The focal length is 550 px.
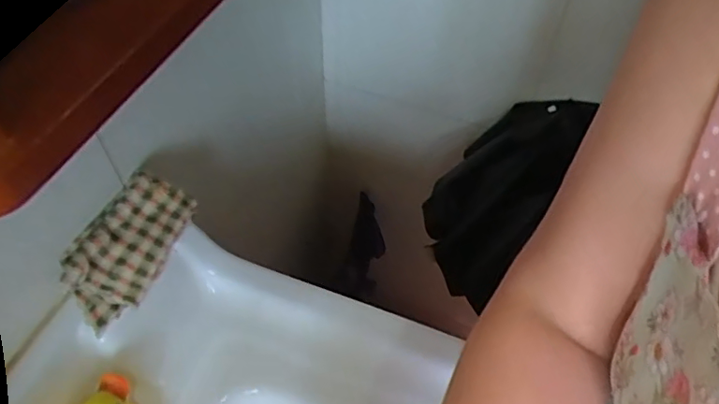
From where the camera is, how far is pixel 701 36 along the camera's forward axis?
196 millimetres

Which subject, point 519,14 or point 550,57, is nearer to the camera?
point 550,57

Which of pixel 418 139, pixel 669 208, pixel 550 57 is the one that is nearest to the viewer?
pixel 669 208

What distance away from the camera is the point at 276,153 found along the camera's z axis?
91.2 cm

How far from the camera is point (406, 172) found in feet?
3.408

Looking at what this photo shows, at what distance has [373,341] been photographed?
474 mm

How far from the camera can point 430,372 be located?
452 mm

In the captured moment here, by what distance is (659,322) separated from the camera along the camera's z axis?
0.735 feet

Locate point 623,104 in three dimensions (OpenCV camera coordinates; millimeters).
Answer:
(119, -44, 246)

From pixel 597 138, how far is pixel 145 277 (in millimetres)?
351

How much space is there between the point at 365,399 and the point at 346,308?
78 mm

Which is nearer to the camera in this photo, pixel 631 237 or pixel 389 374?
pixel 631 237

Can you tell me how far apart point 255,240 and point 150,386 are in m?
0.591

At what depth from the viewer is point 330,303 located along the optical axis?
0.490 m

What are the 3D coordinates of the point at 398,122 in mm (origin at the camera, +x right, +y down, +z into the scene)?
(66, -134, 926)

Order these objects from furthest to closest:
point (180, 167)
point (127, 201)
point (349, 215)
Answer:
point (349, 215) → point (180, 167) → point (127, 201)

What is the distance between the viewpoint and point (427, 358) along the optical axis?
1.503 feet

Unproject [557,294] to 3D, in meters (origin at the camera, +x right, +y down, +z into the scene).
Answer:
(0.101, 0.047, 0.280)

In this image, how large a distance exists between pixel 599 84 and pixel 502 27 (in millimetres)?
198

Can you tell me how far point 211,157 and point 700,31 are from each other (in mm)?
765

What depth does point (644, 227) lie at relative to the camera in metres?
0.237

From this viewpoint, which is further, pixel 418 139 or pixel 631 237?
pixel 418 139

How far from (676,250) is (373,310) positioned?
0.298 meters
